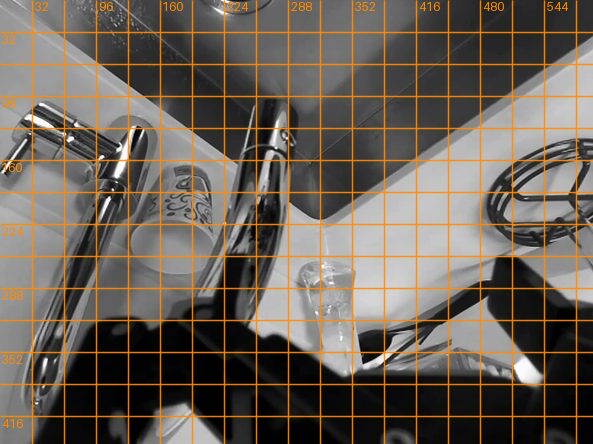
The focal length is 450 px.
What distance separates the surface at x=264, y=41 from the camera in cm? 63.9 cm
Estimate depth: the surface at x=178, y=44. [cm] 62.7 cm
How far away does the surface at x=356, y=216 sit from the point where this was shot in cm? 65.4 cm
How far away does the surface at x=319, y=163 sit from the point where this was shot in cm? 77.7 cm
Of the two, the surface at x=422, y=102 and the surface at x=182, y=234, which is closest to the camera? the surface at x=182, y=234
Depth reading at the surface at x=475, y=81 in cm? 60.4 cm
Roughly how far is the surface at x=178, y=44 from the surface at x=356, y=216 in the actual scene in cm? 34.8 cm
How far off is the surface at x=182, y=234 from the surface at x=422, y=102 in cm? 40.2 cm
